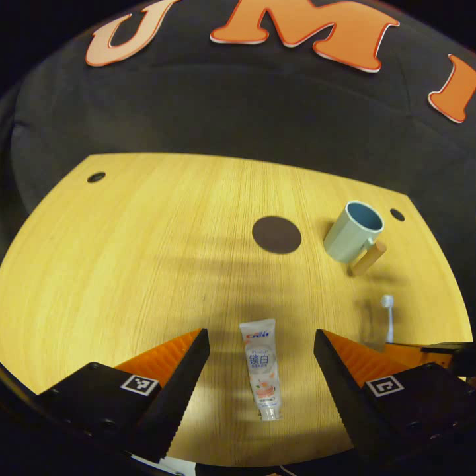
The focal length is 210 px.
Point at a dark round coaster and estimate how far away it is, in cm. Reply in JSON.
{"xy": [276, 234], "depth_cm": 42.8}
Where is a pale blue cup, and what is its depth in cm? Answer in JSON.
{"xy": [354, 231], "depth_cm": 33.6}
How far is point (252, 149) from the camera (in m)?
0.55
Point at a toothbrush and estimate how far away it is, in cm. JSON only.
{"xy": [388, 317], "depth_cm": 34.6}
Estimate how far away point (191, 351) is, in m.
0.11
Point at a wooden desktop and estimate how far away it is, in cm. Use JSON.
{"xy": [137, 264], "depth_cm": 32.4}
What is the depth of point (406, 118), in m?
0.39
